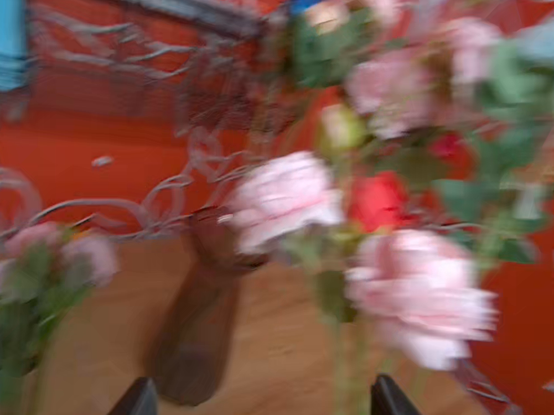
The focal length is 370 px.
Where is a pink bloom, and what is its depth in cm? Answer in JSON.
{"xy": [90, 247], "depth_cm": 49.8}
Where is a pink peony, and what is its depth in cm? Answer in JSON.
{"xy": [411, 279], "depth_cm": 20.4}
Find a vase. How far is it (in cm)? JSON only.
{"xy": [190, 353], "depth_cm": 42.2}
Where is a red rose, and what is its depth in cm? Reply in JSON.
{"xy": [378, 193], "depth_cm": 29.8}
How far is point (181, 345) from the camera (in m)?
0.416
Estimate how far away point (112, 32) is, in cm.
50.0
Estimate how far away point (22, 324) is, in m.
0.442
